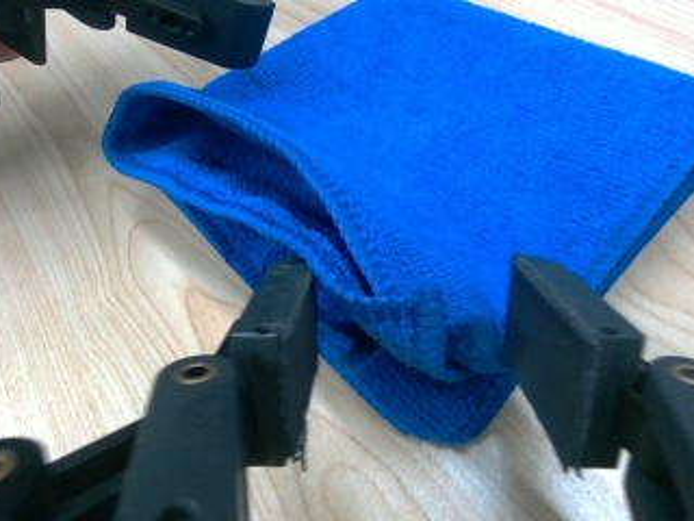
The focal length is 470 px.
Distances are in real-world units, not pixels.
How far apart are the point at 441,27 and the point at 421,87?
0.030 meters

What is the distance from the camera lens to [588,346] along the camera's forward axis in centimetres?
6.5

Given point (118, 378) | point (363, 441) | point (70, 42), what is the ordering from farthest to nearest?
point (70, 42), point (118, 378), point (363, 441)

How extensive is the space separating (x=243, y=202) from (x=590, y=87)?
0.112m

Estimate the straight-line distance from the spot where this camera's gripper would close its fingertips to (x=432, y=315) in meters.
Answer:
0.023

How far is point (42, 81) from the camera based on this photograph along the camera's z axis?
0.260m

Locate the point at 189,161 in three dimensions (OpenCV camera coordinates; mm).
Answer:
(-48, -30, 146)

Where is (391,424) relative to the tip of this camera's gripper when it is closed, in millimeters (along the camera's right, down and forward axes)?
(-4, 33, 2)

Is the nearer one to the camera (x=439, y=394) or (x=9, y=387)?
(x=439, y=394)

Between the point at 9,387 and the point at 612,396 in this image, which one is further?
the point at 9,387

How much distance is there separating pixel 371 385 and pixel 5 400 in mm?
121

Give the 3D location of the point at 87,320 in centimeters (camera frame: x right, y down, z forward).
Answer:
(-8.7, 2.0, 16.2)

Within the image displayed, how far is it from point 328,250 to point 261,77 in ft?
0.331

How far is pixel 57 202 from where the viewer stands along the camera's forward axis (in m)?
0.200

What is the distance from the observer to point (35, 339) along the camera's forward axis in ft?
0.532

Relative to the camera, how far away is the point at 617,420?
0.068 m

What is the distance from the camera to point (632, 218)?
0.387 ft

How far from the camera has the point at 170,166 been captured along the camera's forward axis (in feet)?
0.477

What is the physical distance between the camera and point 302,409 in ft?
0.258

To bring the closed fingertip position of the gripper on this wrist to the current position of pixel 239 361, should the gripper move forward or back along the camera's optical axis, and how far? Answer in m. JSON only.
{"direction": "back", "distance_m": 0.042}

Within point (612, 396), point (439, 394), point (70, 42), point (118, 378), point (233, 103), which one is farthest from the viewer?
point (70, 42)

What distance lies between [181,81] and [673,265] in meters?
0.220

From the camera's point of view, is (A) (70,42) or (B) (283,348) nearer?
(B) (283,348)

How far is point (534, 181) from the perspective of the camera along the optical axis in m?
0.137

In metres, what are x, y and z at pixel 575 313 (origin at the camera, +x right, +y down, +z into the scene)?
(0.035, 0.008, 0.071)

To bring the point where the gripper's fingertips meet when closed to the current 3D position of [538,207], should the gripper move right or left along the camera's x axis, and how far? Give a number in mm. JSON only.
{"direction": "right", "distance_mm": 39}
